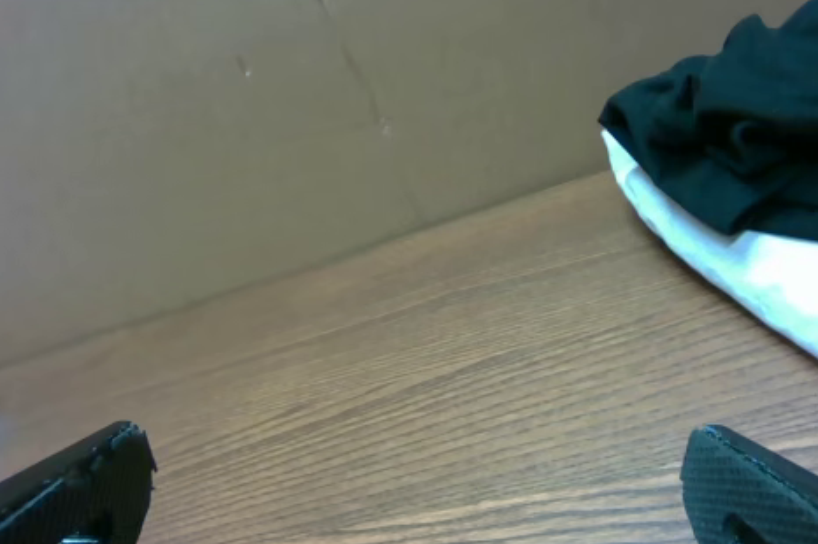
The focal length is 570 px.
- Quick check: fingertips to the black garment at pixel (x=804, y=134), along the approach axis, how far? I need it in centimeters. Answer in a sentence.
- Moving straight along its axis, the tool tip reaches the level of the black garment at pixel (x=804, y=134) after 21.0 centimeters.
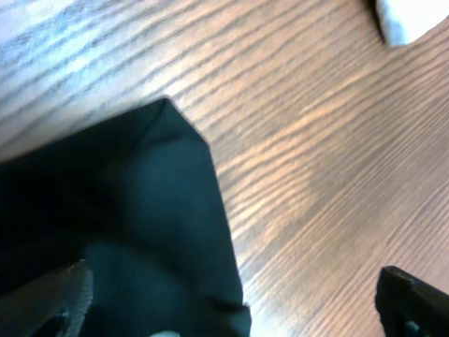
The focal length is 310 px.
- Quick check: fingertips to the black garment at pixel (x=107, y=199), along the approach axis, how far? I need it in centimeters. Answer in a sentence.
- Moving straight along its axis, the tool tip reaches the level of the black garment at pixel (x=107, y=199) after 6.8 centimeters.
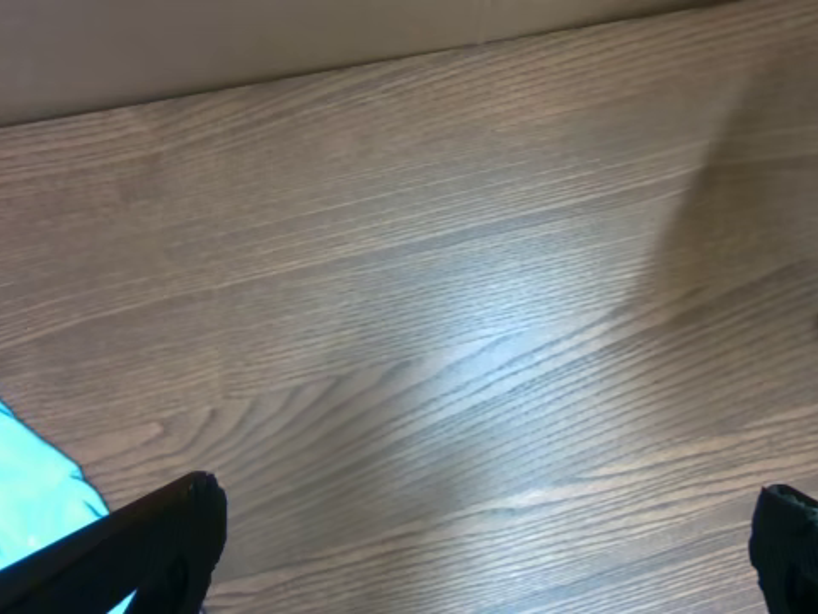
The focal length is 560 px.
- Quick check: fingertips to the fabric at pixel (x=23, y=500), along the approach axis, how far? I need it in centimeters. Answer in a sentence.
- Moving straight along its axis, the tool tip reaches the level of the fabric at pixel (x=23, y=500) after 21.0 centimeters.
